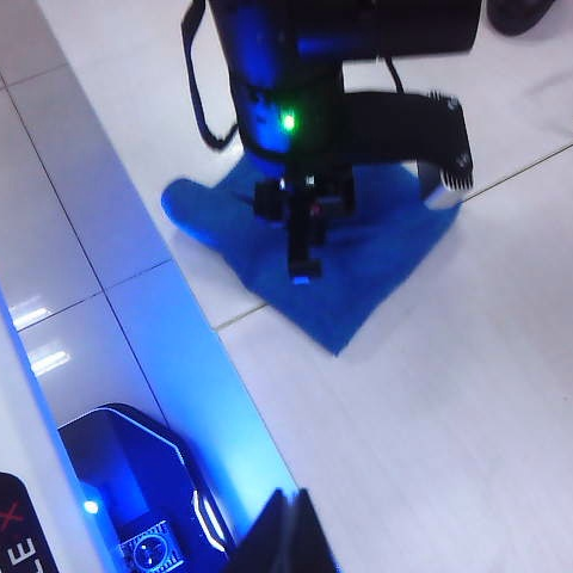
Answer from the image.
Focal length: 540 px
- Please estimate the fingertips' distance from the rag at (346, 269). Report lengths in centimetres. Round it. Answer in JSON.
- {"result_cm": 29}
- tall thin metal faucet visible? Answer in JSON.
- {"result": false}
